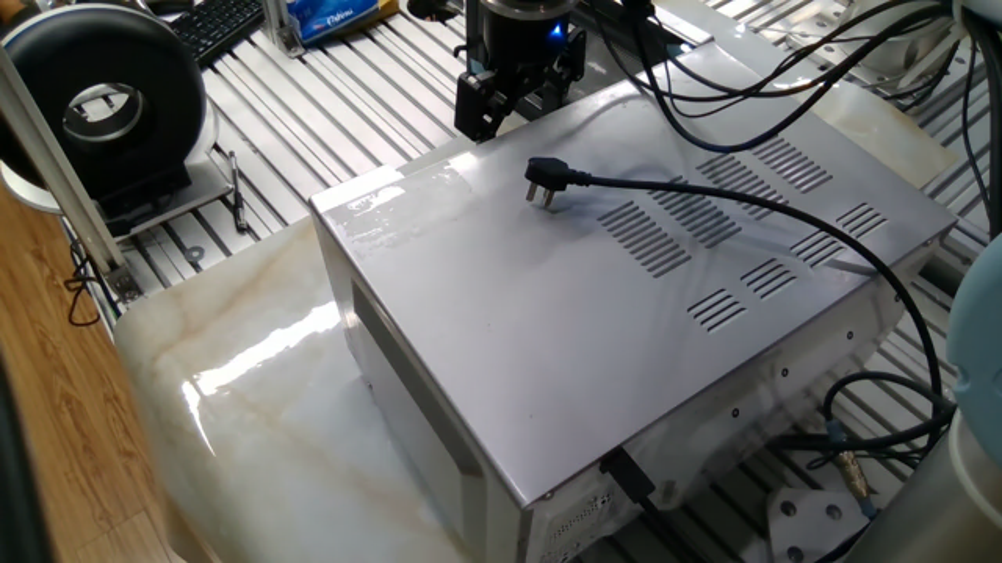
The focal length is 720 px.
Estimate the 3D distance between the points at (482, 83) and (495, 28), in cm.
4.6
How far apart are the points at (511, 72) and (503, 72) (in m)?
0.010
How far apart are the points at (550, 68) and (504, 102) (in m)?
0.055
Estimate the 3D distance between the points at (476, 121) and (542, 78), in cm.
8.4
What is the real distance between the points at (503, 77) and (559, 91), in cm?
9.2
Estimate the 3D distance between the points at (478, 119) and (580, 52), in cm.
13.0
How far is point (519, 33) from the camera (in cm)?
60.7
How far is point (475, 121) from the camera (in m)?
0.657
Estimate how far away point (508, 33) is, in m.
0.612
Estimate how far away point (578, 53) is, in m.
0.702
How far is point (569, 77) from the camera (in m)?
0.725
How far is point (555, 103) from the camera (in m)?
0.738
